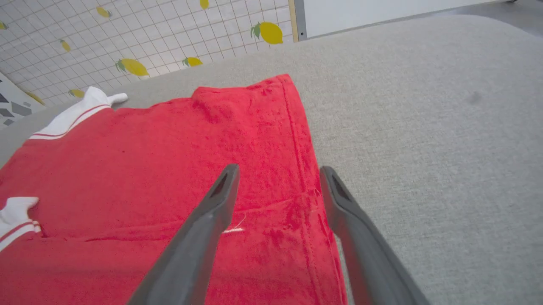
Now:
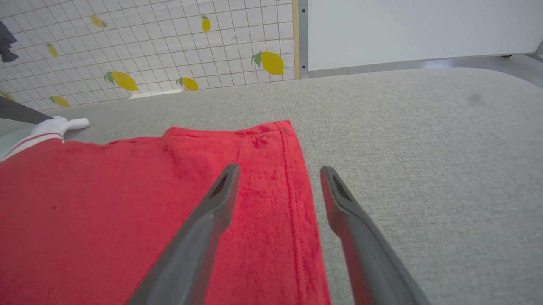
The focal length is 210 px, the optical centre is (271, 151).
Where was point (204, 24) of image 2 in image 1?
[202, 2]
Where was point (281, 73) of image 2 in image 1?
[280, 42]
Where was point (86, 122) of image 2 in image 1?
[125, 95]
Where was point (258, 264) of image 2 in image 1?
[273, 159]
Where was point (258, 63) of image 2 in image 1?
[257, 35]
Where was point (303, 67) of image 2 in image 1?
[301, 34]
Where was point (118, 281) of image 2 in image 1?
[185, 181]
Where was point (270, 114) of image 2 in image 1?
[272, 72]
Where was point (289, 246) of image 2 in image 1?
[292, 148]
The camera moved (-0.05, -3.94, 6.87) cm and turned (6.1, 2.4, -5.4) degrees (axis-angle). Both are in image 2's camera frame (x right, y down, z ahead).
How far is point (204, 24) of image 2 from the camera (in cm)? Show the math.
Match in image 1: (202, 2)
Lens distortion: small
With the camera's turn undone = (202, 2) rotated by (-6.1, -2.4, 5.4) degrees = (210, 26)
Parallax in x = 210 - 204 = 6 px, too small to triangulate
Depth ≈ 68.1 cm
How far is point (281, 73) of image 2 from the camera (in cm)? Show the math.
Match in image 1: (280, 42)
Lens distortion: small
With the camera's turn undone = (280, 42) rotated by (-6.1, -2.4, 5.4) degrees = (280, 70)
Parallax in y = 70 - 73 = -3 px, too small to triangulate
Depth ≈ 79.8 cm
